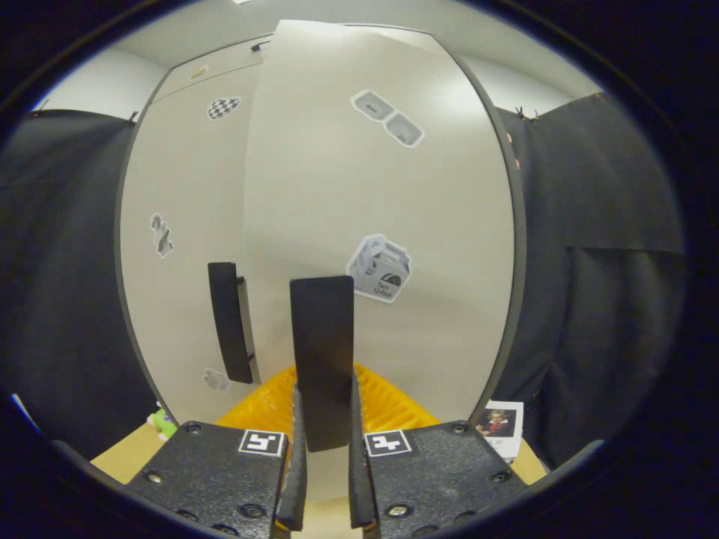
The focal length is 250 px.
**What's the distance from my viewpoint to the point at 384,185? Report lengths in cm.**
Around 18.3 cm

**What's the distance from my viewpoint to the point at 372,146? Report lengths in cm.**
Around 17.6 cm

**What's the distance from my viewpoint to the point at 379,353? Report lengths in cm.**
Around 20.5 cm

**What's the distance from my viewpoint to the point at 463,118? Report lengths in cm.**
Around 18.8 cm

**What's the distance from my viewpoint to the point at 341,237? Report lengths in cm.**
Around 18.0 cm

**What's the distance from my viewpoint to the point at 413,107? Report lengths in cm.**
Around 17.8 cm

